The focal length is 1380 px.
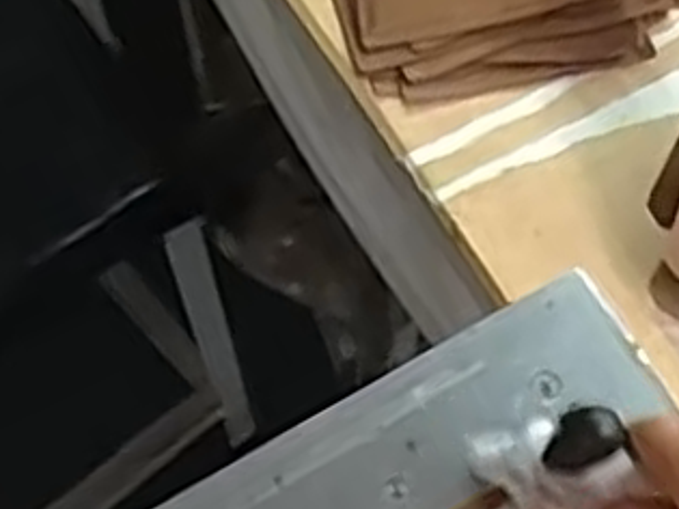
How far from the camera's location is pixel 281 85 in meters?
0.93

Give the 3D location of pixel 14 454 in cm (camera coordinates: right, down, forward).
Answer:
(-29.4, 18.0, 130.9)

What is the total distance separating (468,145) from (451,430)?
24.0 centimetres

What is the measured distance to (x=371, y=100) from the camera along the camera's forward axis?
0.76 m

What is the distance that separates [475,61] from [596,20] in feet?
0.23

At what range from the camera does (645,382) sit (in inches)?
21.79

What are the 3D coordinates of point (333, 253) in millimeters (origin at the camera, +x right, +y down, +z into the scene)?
(-4, -2, 1080)

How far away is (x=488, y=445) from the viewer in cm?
53.1

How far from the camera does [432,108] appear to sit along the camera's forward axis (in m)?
0.75

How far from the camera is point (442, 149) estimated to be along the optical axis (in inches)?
29.32

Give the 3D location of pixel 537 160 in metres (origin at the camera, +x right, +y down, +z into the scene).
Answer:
(0.107, -0.050, 0.731)

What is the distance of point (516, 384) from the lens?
552mm

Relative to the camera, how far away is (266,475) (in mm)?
543

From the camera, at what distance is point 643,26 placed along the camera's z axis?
75.3cm
